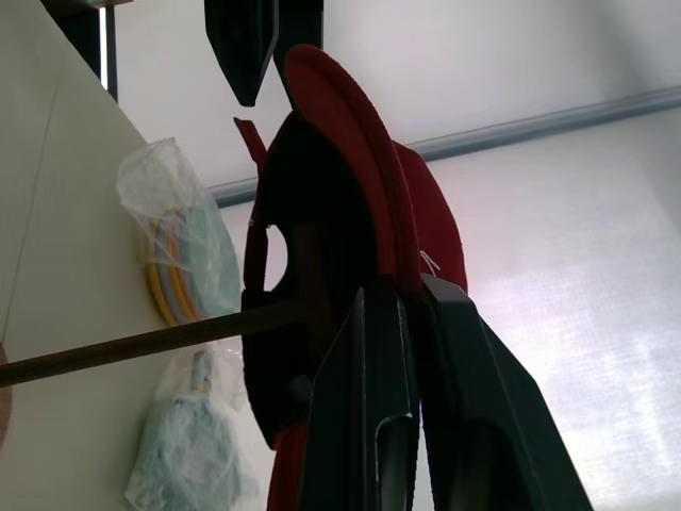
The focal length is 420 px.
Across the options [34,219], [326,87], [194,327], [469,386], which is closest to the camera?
[469,386]

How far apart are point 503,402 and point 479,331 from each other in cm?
1.3

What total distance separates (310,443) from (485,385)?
2.8cm

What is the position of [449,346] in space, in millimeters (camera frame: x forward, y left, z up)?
(69, -19, -15)

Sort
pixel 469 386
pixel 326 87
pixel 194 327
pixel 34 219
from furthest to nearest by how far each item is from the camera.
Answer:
pixel 34 219 > pixel 194 327 > pixel 326 87 > pixel 469 386

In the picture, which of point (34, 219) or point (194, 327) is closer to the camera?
point (194, 327)

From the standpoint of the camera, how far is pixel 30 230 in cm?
36.3

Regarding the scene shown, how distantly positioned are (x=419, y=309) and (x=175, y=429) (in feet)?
1.335

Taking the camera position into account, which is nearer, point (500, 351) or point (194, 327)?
point (500, 351)

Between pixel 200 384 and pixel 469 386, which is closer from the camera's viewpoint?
pixel 469 386

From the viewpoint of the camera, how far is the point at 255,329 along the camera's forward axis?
0.173 meters

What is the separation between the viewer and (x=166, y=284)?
0.488 meters

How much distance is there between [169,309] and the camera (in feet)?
1.625

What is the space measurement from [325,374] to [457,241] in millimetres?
119

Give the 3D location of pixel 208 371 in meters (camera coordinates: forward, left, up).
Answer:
(0.486, 0.148, -0.134)

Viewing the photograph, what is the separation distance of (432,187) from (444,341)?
0.108 m

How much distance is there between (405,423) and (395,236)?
0.044 m

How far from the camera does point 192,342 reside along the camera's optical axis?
183 mm

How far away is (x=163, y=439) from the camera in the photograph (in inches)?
15.61

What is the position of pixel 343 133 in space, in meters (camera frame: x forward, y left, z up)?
(0.115, -0.002, 0.033)

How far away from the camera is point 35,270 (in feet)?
1.168

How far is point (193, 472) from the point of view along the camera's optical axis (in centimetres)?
42.0

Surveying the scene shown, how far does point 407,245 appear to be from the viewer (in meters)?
0.091
